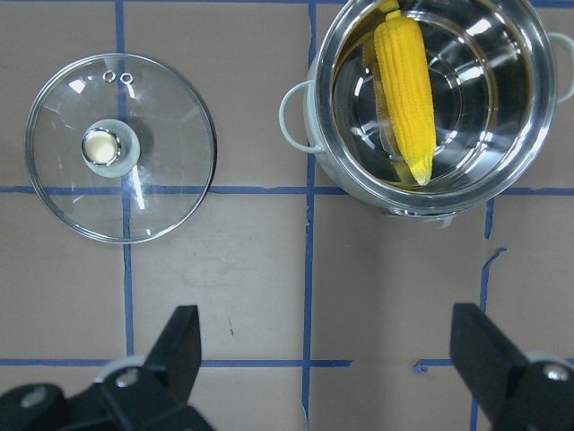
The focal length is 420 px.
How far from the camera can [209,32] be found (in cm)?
52.1

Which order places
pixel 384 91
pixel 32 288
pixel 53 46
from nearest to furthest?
pixel 384 91
pixel 53 46
pixel 32 288

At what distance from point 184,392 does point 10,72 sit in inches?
21.99

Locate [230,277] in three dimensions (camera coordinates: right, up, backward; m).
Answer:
(-0.086, -0.084, -0.559)

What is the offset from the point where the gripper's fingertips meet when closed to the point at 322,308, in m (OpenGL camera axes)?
(0.026, -0.089, -0.408)

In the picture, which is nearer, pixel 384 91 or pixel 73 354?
pixel 384 91

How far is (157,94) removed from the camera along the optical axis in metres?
0.528

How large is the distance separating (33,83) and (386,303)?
535 mm

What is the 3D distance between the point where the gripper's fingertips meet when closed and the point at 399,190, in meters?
0.286

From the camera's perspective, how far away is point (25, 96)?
1.718 ft

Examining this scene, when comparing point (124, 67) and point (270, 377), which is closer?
point (124, 67)

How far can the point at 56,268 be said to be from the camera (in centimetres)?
55.0

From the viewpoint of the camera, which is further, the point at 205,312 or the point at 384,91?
the point at 205,312

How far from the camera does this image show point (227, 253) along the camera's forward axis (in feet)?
1.822

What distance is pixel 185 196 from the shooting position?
0.544 m

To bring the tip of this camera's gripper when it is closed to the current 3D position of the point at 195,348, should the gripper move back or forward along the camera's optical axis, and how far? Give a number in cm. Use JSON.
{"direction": "back", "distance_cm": 2.2}

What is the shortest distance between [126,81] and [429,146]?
37.6 centimetres

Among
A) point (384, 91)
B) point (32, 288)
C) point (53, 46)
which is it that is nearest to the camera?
point (384, 91)

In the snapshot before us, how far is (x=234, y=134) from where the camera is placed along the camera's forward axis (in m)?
0.538

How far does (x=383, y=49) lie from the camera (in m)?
0.446

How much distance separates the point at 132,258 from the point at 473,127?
1.502ft

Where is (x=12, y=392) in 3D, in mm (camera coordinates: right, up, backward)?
(-63, -40, -93)

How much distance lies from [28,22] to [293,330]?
515mm

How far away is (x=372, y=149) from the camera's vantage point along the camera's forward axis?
1.637 ft

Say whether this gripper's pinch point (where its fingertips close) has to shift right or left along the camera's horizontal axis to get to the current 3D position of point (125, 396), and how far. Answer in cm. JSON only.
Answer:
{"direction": "left", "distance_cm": 4.9}

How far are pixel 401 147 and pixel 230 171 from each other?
21.7 cm

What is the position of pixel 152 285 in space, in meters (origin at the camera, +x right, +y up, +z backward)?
(-0.188, -0.096, -0.557)
